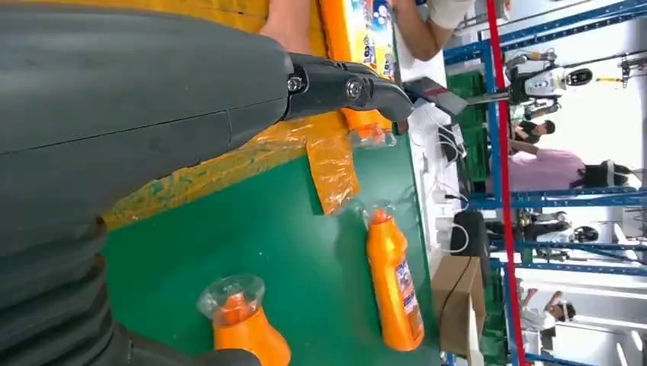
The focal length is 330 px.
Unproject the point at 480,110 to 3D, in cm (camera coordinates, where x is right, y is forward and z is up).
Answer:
(90.7, 195.3, 44.8)

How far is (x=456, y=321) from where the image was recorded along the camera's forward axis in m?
0.87

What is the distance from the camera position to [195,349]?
315 mm

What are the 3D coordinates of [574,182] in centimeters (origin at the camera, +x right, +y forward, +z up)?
(152.1, 200.2, 1.3)

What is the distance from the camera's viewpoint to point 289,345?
421 mm

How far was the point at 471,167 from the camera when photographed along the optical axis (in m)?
2.02

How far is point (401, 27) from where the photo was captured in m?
0.83

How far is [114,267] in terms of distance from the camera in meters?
0.26

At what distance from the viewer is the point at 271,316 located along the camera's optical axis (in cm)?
40.0

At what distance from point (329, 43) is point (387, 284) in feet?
1.34

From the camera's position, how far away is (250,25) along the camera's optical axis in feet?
1.29

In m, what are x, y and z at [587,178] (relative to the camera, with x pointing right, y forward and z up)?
(1.593, 1.989, 0.041)

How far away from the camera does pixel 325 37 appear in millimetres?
481
